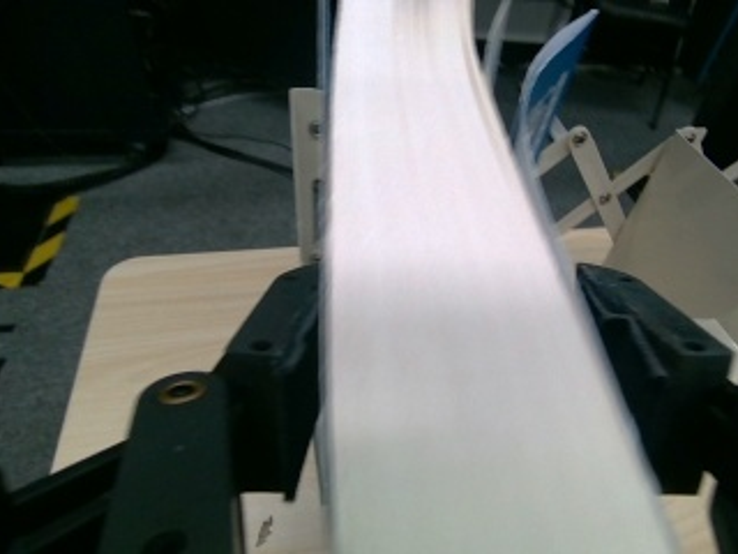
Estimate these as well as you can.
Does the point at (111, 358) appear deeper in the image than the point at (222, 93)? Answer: no
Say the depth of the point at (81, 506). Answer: Estimated at 68 millimeters.
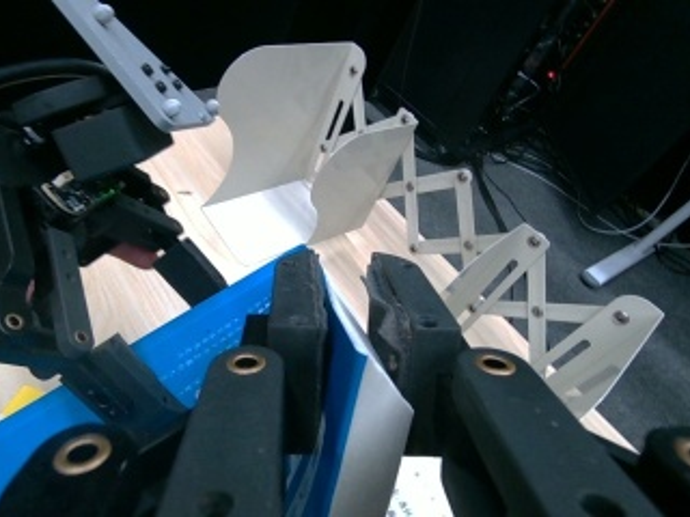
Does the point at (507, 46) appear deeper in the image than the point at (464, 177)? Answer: yes
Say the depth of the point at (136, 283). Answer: Estimated at 394 millimeters.
